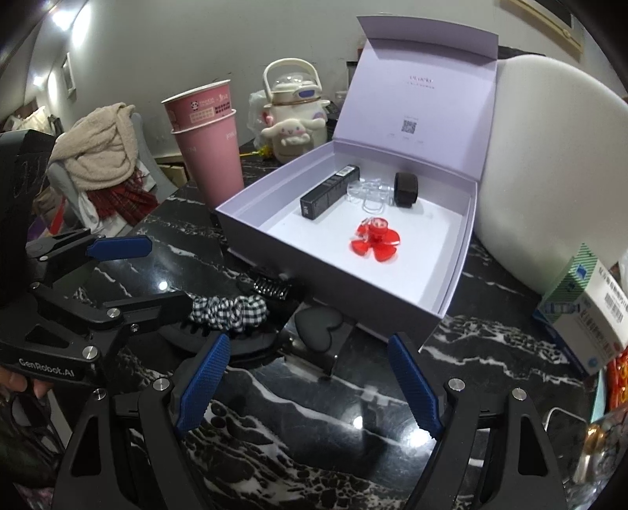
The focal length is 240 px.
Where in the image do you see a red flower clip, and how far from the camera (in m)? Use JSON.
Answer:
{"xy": [375, 239], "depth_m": 0.241}

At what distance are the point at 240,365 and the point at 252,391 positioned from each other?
0.080 feet

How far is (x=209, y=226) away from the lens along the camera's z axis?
306 millimetres

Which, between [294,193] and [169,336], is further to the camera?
[294,193]

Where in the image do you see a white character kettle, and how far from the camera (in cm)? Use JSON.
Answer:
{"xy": [294, 113], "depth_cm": 31.5}

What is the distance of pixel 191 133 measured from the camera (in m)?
0.219

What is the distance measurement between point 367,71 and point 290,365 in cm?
41.5

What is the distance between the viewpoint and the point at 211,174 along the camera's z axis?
269 millimetres

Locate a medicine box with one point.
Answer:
(585,310)

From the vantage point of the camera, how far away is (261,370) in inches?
6.88

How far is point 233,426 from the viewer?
0.144 metres

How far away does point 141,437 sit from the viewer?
0.129m

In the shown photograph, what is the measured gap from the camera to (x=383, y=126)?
0.951 ft

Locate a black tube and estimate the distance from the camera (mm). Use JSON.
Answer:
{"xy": [328, 190], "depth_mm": 286}

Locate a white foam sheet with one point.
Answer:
[550, 164]

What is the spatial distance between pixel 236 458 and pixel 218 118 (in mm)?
322

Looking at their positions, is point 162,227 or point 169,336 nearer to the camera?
point 169,336

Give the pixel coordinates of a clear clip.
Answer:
[369,194]

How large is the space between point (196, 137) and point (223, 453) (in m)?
0.305

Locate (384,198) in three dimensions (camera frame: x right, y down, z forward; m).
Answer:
(0.101, -0.094, 0.308)

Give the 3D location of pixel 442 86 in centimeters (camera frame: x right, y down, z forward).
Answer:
(18.7, -25.6, 23.1)

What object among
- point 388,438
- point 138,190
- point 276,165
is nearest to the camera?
point 388,438

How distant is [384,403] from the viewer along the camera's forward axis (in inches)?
5.89
